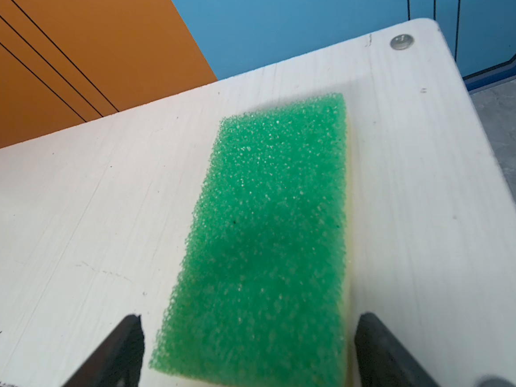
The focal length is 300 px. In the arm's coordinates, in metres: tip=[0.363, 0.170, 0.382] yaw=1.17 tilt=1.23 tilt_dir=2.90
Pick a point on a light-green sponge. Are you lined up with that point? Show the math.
Light-green sponge: pixel (266, 246)
Going straight down, the gripper lands at: (253, 331)
Offset right in the picture ~ 0.006 m
Offset up in the picture ~ 0.026 m
Picture right, in the arm's axes = (cos(yaw), sin(yaw)) = (cos(1.17), sin(1.17)) = (0.390, 0.921)
Picture up, in the arm's axes = (-sin(yaw), cos(yaw)) = (-0.921, 0.390)
Move = offset right * picture right + offset up * picture up = 0.006 * (0.390, 0.921) + 0.026 * (-0.921, 0.390) = (-0.022, 0.016) m
New position = tip + move = (0.363, 0.170) + (-0.022, 0.016) = (0.341, 0.186) m
Distance to move = sqrt((-0.022)**2 + 0.016**2) = 0.027 m
Lined up (within 0.02 m)? 0.027 >= 0.02, so no
